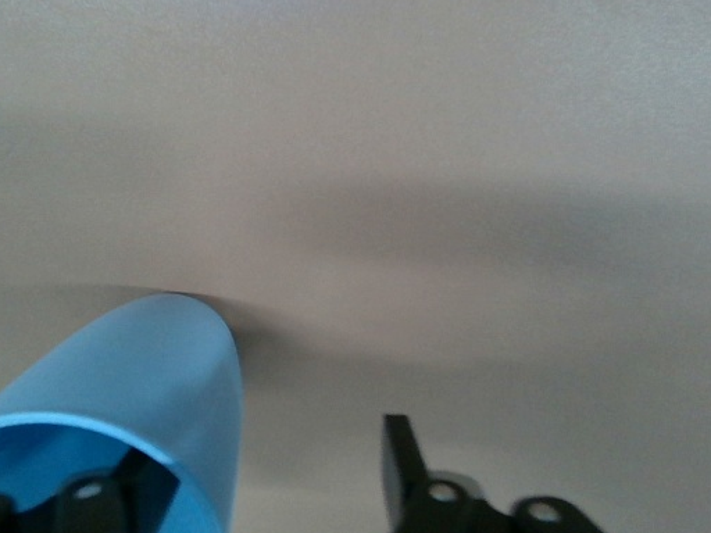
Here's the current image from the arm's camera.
Q: how far are the fingertips from the blue cup at (x=145, y=381)? I need it in inches. Roughly is fine. Answer in JSON.
Answer: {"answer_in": 2}
